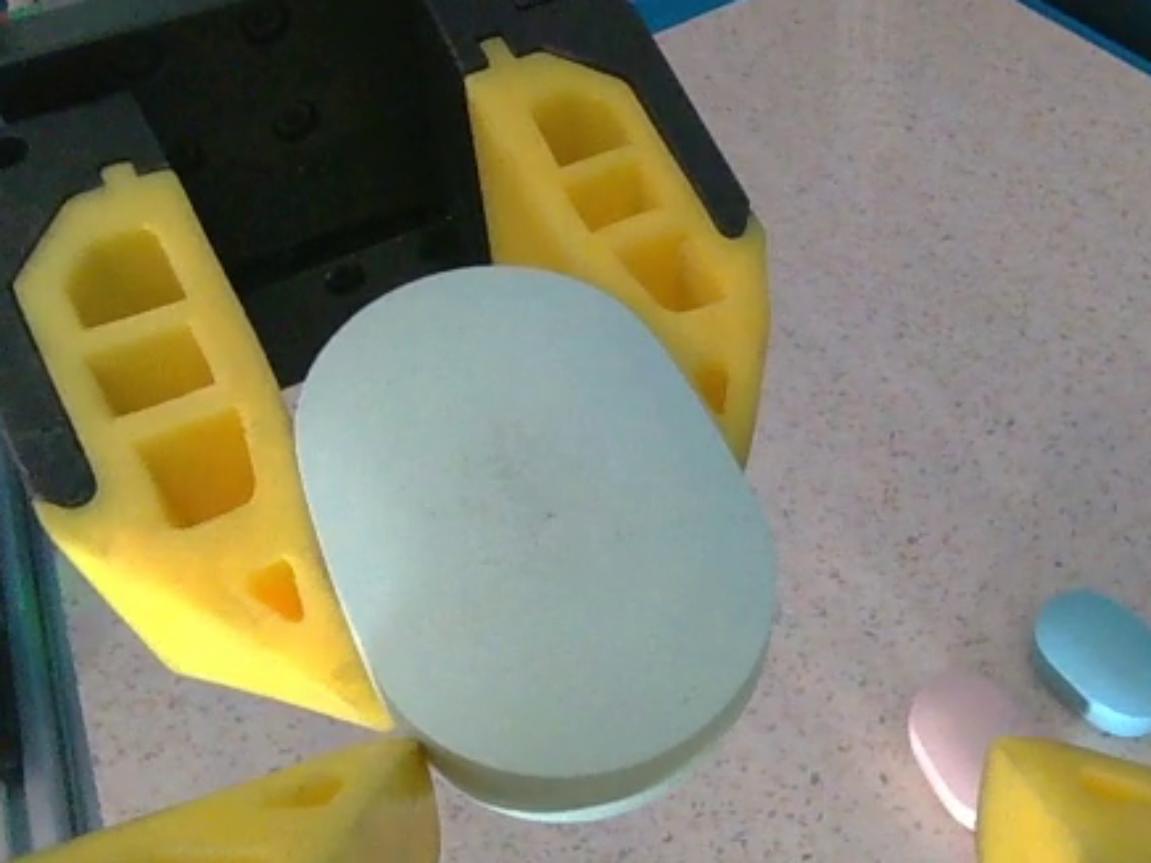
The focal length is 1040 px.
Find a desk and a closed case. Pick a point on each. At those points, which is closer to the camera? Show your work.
Desk: pixel (1112, 294), depth: about 54.9 cm
Closed case: pixel (537, 544), depth: about 9.7 cm
Compare the depths: 9.7 < 54.9
Answer: closed case
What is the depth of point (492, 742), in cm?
8.7
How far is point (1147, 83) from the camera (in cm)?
66.8
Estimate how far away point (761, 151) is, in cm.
66.4
